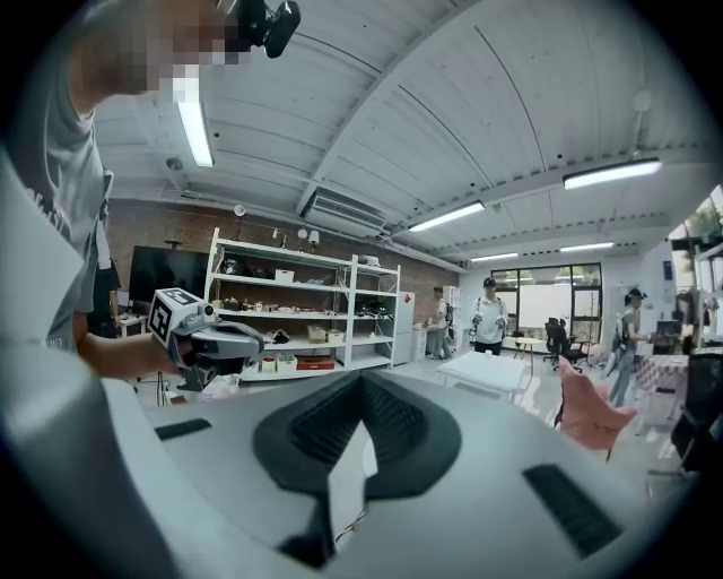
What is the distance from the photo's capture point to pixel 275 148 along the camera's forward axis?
149.3cm

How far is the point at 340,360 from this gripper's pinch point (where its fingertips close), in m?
3.081

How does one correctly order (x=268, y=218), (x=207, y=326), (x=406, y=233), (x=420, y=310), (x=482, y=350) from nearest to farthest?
(x=207, y=326), (x=482, y=350), (x=268, y=218), (x=406, y=233), (x=420, y=310)

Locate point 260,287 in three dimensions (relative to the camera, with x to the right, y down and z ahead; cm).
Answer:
(-162.2, -1.4, 248.8)

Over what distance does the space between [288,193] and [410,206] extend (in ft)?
6.550

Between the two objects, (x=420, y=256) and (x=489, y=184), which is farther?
(x=420, y=256)

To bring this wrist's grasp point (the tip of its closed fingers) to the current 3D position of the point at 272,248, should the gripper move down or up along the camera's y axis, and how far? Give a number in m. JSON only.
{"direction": "up", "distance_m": 0.580}

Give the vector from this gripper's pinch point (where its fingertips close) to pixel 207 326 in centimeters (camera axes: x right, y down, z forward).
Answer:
(-23.1, 0.5, 9.9)

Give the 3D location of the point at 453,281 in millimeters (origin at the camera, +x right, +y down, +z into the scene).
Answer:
(3204, -270, 5565)

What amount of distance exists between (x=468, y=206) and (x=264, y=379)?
339.2 centimetres

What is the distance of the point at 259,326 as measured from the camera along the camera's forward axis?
8.006 ft

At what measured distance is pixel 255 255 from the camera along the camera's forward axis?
2.351 m

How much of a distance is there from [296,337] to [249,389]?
3.346 feet

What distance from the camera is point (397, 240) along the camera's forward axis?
166.80 inches

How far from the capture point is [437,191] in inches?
83.27

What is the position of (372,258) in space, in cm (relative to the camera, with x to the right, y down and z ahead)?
(17.5, -52.8, 293.6)

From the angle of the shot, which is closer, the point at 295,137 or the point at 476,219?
the point at 295,137

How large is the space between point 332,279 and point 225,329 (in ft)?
9.763

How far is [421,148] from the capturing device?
1.437m

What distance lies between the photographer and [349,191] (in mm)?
2252

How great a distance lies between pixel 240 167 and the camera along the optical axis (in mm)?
1729

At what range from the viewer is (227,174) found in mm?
1816

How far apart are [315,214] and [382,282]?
2001 mm

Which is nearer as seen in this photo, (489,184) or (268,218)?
(489,184)

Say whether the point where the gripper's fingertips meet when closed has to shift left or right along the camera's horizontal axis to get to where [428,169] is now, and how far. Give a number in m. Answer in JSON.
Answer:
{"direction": "right", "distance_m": 0.799}

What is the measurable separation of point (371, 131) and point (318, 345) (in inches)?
103.86

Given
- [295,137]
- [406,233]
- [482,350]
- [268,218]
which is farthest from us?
[406,233]
